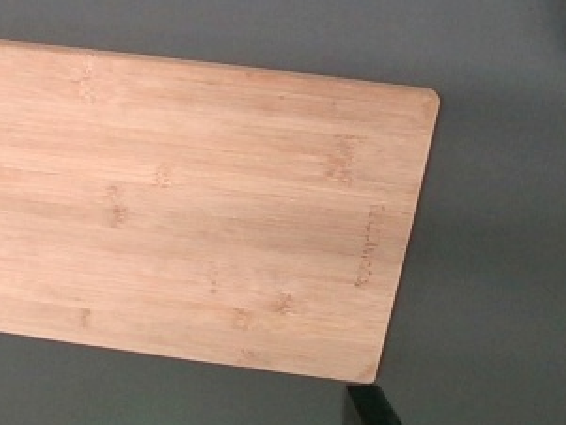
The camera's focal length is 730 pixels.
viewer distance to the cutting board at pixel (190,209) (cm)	53.0
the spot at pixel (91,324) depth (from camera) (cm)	57.1
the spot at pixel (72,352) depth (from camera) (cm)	59.4
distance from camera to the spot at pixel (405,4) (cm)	48.3
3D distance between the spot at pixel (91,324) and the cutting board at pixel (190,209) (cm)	13.1
